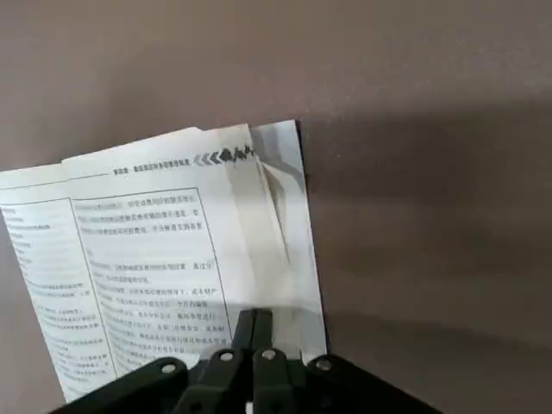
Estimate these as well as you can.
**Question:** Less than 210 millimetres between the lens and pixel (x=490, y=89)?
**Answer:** Yep.

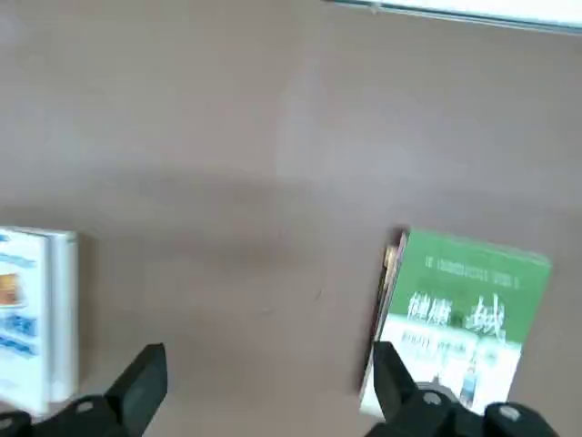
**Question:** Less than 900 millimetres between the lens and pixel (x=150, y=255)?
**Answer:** Yep.

